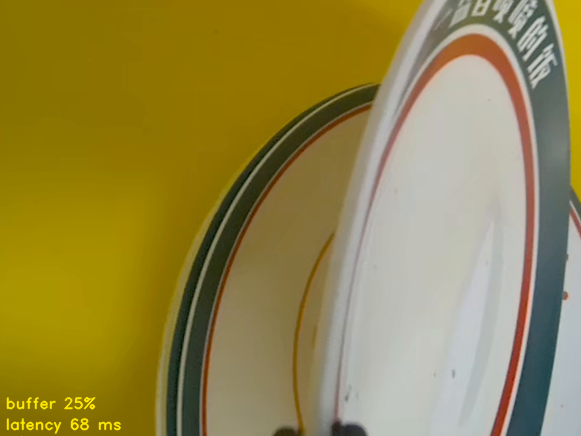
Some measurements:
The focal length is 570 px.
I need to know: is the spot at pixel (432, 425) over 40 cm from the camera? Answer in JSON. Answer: {"estimate": false}
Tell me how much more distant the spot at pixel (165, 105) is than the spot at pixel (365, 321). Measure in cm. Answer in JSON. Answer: {"estimate_cm": 5.5}
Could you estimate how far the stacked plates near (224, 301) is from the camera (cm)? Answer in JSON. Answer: {"estimate_cm": 16.3}
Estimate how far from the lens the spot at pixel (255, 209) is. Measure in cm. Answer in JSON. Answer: {"estimate_cm": 16.8}
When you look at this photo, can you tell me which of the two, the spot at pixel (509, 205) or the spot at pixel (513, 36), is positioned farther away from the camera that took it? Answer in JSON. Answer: {"estimate": "spot at pixel (509, 205)"}
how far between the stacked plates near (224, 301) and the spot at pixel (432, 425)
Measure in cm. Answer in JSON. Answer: {"estimate_cm": 6.6}
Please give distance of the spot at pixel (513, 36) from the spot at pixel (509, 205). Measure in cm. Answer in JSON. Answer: {"estimate_cm": 5.3}
